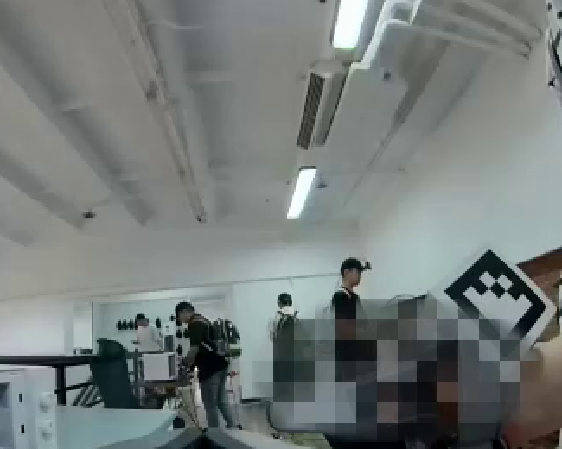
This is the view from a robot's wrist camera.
**Question:** Distance to pixel (56,196) exceeds distance to pixel (153,87) by how much?
**Answer:** approximately 111 centimetres

**Question:** Please verify whether the lens is less than 1100 centimetres from pixel (175,202). Reply YES or NO.
**Answer:** YES

**Question:** Which one is closer up, pixel (45,249) or pixel (11,156)?
**Answer:** pixel (11,156)

**Question:** Could you estimate how far pixel (199,163) is from the camera?
**Answer:** approximately 374 centimetres

**Question:** In this picture, how far from the camera is pixel (199,156)?
**Answer:** approximately 362 centimetres

